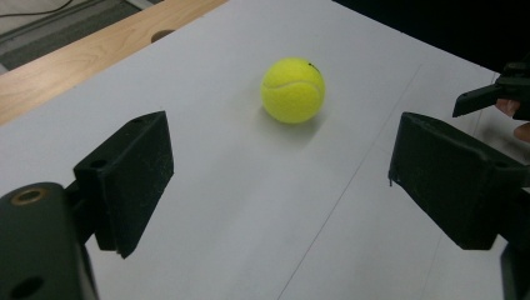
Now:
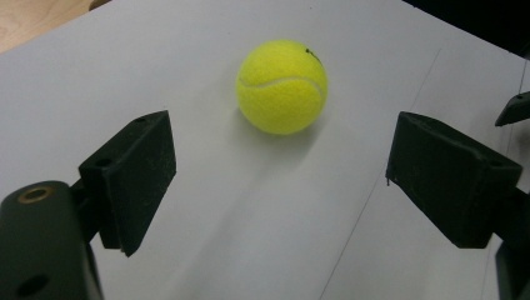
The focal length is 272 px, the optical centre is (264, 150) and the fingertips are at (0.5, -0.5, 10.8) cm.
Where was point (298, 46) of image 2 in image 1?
[303, 61]
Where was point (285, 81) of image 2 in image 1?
[294, 84]
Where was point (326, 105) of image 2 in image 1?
[325, 102]
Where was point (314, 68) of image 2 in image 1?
[314, 75]
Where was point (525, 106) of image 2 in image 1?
[470, 100]
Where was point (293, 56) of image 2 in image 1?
[299, 67]
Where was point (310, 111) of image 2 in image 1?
[312, 105]
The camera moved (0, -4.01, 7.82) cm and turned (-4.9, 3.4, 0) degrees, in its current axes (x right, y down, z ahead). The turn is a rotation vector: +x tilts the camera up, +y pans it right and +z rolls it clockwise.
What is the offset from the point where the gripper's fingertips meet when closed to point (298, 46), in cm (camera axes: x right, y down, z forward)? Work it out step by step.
In image 1: (303, 61)
Lens distortion: small
Corrected for the turn = (303, 61) rotated by (4.9, -3.4, 0) degrees = (288, 35)
Disparity in y = 35 - 46 = -11 px
Pixels from centre = 35 - 150 = -115 px
Depth = (focal length * move down - pixels from centre * move ahead) / disparity = (272 * (-4.01) - (-115) * 7.82) / (-11) = (-1090.72 - (-899.3)) / (-11) = -191.42 / (-11) = 17.4 cm
Right of the camera = (x - centre x) * depth / focal length = (298 - 264) * 17.4 / 272 = 2.2 cm
Down from the camera = (y - centre y) * depth / focal length = (46 - 150) * 17.4 / 272 = -6.7 cm
From the fingertips = (right, down, depth) - fingertips = (2.2, -6.7, 17.4) - (0.5, -0.5, 10.8) = (1.7, -6.2, 6.6) cm
If I closed now, would that point be between the fingertips? no
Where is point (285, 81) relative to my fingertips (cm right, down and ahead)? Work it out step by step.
In image 1: (294, 84)
Lens distortion: small
Corrected for the turn = (294, 84) rotated by (4.9, -3.4, 0) degrees = (278, 59)
Disparity in y = 59 - 81 = -22 px
Pixels from centre = 59 - 150 = -91 px
Depth = (focal length * move down - pixels from centre * move ahead) / disparity = (272 * (-4.01) - (-91) * 7.82) / (-22) = (-1090.72 - (-711.62)) / (-22) = -379.1 / (-22) = 17.2 cm
Right of the camera = (x - centre x) * depth / focal length = (285 - 264) * 17.2 / 272 = 1.3 cm
Down from the camera = (y - centre y) * depth / focal length = (81 - 150) * 17.2 / 272 = -4.4 cm
From the fingertips = (right, down, depth) - fingertips = (1.3, -4.4, 17.2) - (0.5, -0.5, 10.8) = (0.8, -3.9, 6.4) cm
If I closed now, would that point be between the fingertips? no
